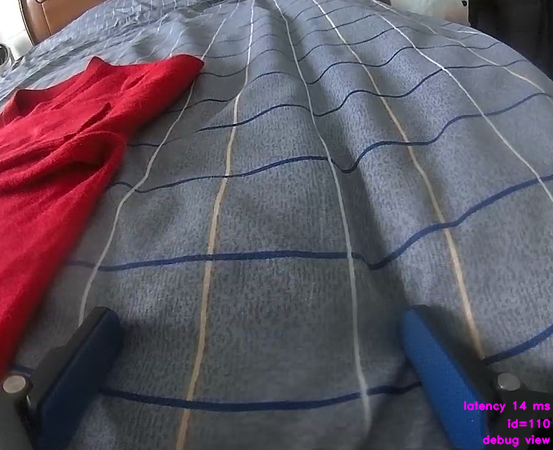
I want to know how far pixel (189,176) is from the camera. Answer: 15.6 centimeters.
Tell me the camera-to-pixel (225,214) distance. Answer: 12.5 centimeters.
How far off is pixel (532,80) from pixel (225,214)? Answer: 19.3 centimeters.
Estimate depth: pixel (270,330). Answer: 9.3 centimeters.
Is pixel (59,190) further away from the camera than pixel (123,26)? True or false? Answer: False.
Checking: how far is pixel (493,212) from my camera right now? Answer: 10.5 centimeters.
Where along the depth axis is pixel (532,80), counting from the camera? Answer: 14.9 centimeters.
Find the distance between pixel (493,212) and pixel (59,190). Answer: 19.2 centimeters.
